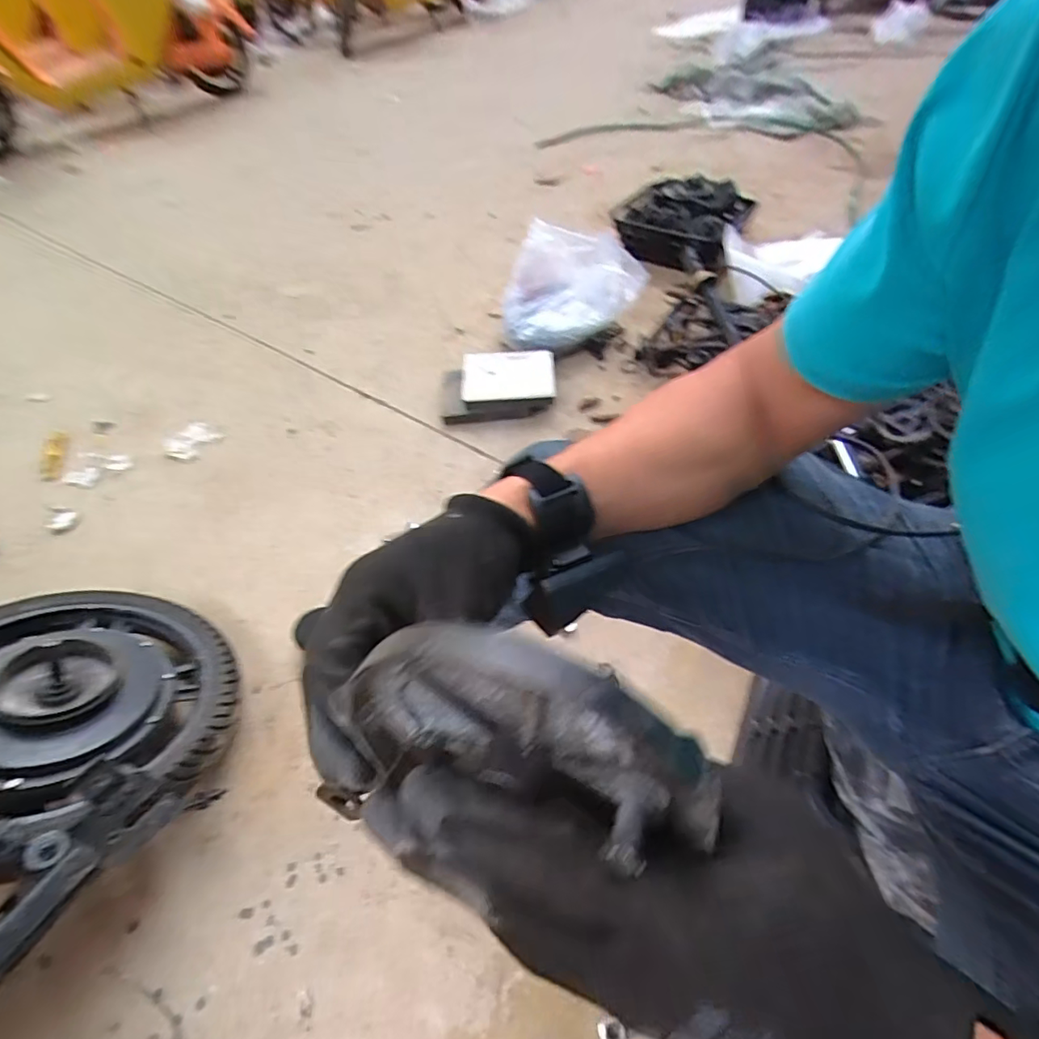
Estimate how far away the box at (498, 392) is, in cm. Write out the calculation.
Edges: (442, 391), (555, 381)
Physical span: about 24.6 cm
Span in the image = sqrt((555 - 442)^2 + (391 - 381)^2) = 113 px
Focal length: about 520 px
Depth = focal length * physical span / span in the image = 520 * 24.6 / 113 = 113.2 cm
